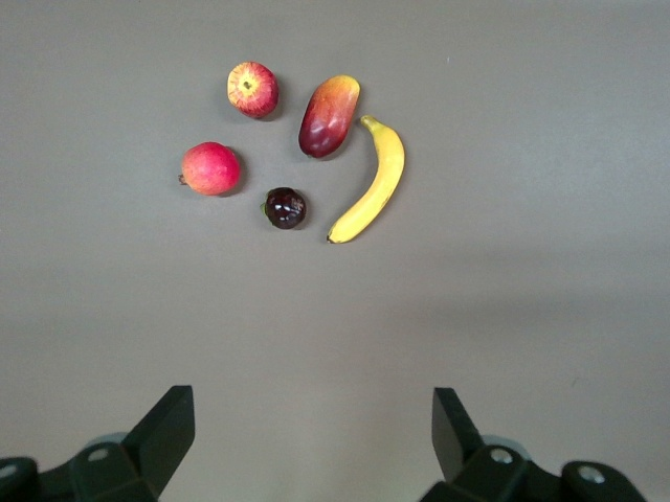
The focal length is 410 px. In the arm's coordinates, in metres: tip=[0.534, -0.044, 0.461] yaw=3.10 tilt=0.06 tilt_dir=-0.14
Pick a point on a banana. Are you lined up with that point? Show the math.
Banana: at (363, 211)
Spot straight below the gripper: (350, 270)
Offset right in the image: about 0.022 m
Offset up in the image: about 0.089 m
Image right, in the arm's axes = (cos(yaw), sin(yaw)) = (cos(3.10), sin(3.10)) = (-0.999, 0.042)
Image up, in the arm's axes = (-sin(yaw), cos(yaw)) = (-0.042, -0.999)
Move = offset right * image right + offset up * image up = 0.022 * (-0.999, 0.042) + 0.089 * (-0.042, -0.999) = (-0.026, -0.088) m
Target = tip + move = (0.534, -0.044) + (-0.026, -0.088) = (0.508, -0.132) m
Length of the move = sqrt((-0.026)^2 + (-0.088)^2) = 0.092 m
Lined up (within 0.02 m)? 0.092 >= 0.02, so no
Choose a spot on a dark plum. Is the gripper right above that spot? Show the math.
Dark plum: at (285, 208)
Spot straight below the gripper: (350, 270)
Offset right in the image: about -0.087 m
Offset up in the image: about 0.095 m
Image right, in the arm's axes = (cos(yaw), sin(yaw)) = (cos(3.10), sin(3.10)) = (-0.999, 0.042)
Image up, in the arm's axes = (-sin(yaw), cos(yaw)) = (-0.042, -0.999)
Move = offset right * image right + offset up * image up = -0.087 * (-0.999, 0.042) + 0.095 * (-0.042, -0.999) = (0.083, -0.099) m
Target = tip + move = (0.534, -0.044) + (0.083, -0.099) = (0.617, -0.143) m
Length of the move = sqrt(0.083^2 + (-0.099)^2) = 0.129 m
Lined up (within 0.02 m)? 0.129 >= 0.02, so no
